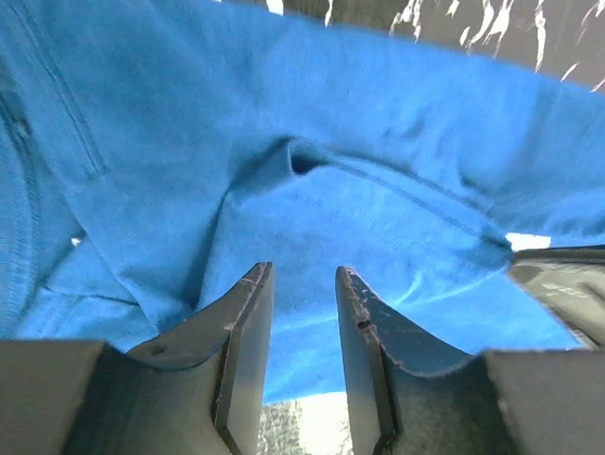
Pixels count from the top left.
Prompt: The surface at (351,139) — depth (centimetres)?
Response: 18.5

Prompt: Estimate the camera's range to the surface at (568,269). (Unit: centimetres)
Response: 20.4

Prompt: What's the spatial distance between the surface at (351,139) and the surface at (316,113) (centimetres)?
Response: 2.3

